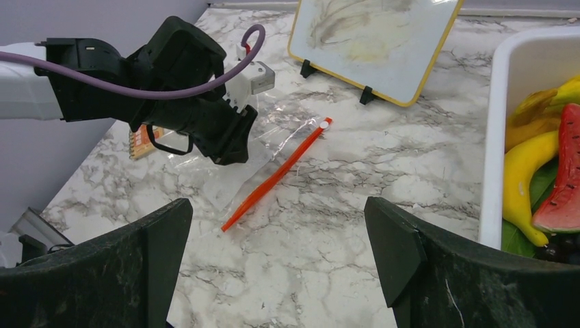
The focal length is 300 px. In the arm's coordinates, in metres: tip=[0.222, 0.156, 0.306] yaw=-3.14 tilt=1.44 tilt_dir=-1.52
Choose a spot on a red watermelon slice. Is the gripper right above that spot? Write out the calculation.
Red watermelon slice: at (557, 216)
Going straight down, the gripper lands at: (355, 292)
Offset right in the image ≈ 0.209 m
Offset up in the image ≈ 0.042 m
Image right, in the arm's axes = (cos(yaw), sin(yaw)) = (cos(-3.14), sin(-3.14)) = (-1.000, -0.002)
Image up, in the arm's axes = (-sin(yaw), cos(yaw)) = (0.002, -1.000)
Move = offset right × image right + offset up × image up = 0.209 × (-1.000, -0.002) + 0.042 × (0.002, -1.000) = (-0.209, -0.042) m
Goal = tip + move = (0.222, 0.156) + (-0.209, -0.042) = (0.013, 0.114) m
Distance to move = √((-0.209)² + (-0.042)²) = 0.213 m
Lined up (within 0.02 m)? 0.213 ≥ 0.02, so no
